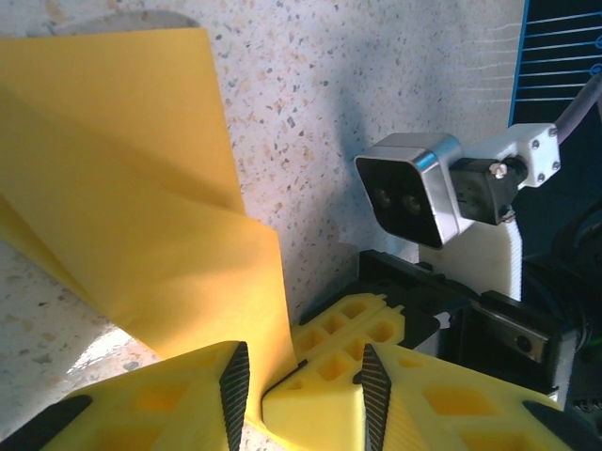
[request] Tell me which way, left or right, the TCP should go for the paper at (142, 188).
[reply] left
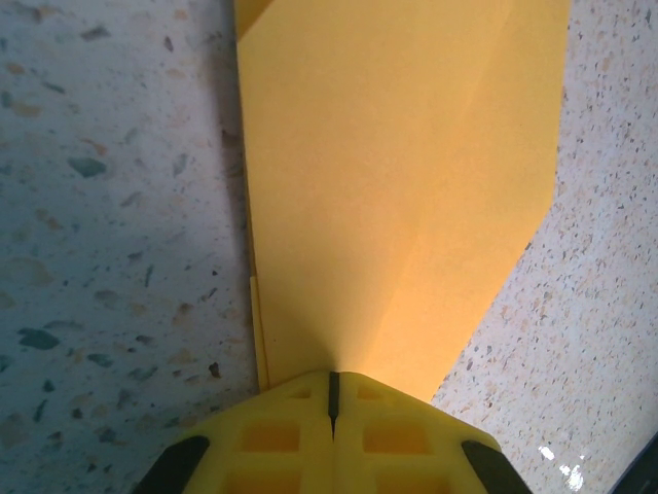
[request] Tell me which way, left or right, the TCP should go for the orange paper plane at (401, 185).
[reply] right
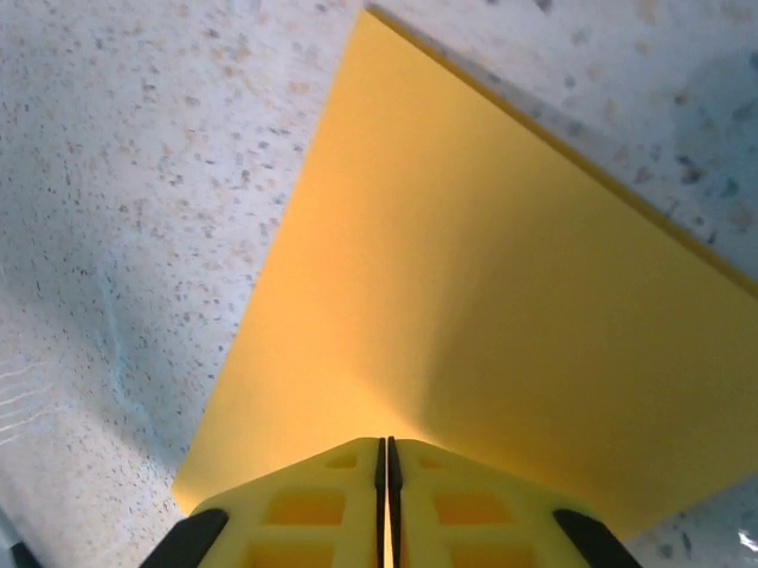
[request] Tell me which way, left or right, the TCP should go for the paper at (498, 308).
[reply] right
